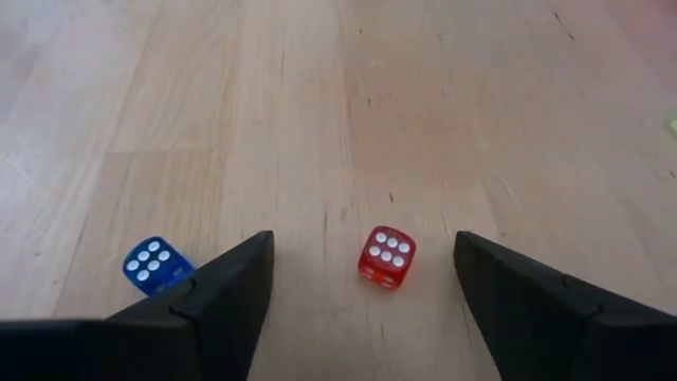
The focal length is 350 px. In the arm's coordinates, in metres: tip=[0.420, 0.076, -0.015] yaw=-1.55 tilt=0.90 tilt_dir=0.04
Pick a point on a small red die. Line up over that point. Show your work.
Small red die: at (385, 255)
Where the gripper would land: (370, 246)
Offset right in the image ≈ 0.003 m
Offset up in the image ≈ -0.008 m
Image right, in the arm's axes = (cos(yaw), sin(yaw)) = (cos(-1.55), sin(-1.55)) = (0.021, -1.000)
Image up, in the arm's axes = (-sin(yaw), cos(yaw)) = (1.000, 0.021)
Move = offset right * image right + offset up * image up = 0.003 * (0.021, -1.000) + (-0.008) * (1.000, 0.021) = (-0.008, -0.003) m
New position = tip + move = (0.420, 0.076) + (-0.008, -0.003) = (0.412, 0.073) m
Distance to move = sqrt((-0.008)^2 + (-0.003)^2) = 0.009 m
Already lined up (within 0.02 m)? 0.009 < 0.02, so yes
